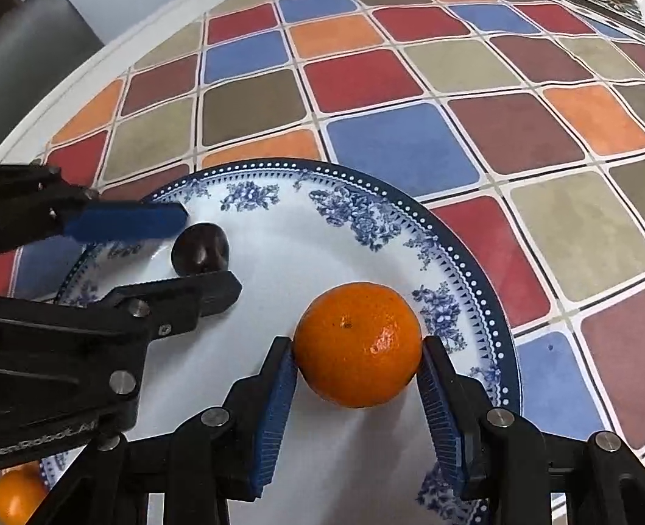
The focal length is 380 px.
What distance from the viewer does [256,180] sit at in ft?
0.591

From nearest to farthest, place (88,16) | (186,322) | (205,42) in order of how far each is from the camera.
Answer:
(186,322)
(205,42)
(88,16)

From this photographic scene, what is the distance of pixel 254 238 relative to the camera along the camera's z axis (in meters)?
0.172

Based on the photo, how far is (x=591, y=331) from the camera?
0.131m

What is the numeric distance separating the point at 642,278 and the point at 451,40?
223 millimetres

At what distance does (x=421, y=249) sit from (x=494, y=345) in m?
0.049

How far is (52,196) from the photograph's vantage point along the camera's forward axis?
0.120m

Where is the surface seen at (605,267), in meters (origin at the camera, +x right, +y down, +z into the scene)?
(0.135, 0.004, 0.143)

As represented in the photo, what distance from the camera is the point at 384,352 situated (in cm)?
10.0

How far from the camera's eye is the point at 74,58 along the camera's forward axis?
54.5 cm

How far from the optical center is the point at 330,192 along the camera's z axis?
0.170 m

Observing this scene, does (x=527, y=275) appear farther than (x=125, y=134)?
No

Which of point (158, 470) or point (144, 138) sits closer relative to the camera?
point (158, 470)

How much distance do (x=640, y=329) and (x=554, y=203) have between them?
0.078 metres

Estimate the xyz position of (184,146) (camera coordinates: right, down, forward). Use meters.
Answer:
(-0.090, -0.073, 0.221)

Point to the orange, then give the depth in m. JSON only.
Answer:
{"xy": [359, 344], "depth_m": 0.100}

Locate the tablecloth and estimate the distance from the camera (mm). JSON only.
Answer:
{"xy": [534, 119], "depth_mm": 194}

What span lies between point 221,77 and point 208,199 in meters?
0.133

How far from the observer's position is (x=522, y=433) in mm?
67
